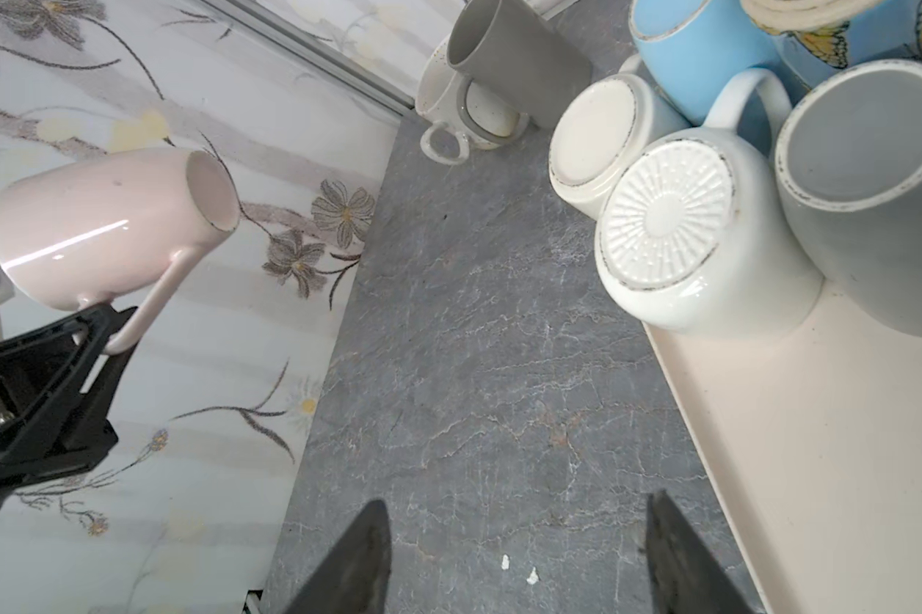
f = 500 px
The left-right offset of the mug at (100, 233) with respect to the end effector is 229 millimetres left.
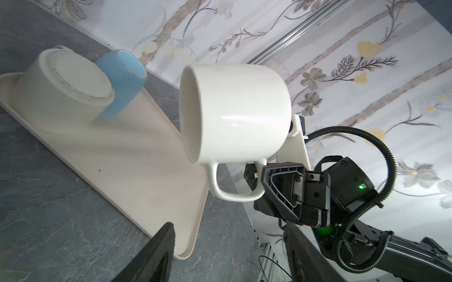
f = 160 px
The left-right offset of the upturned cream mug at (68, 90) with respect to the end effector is 192 millimetres left.
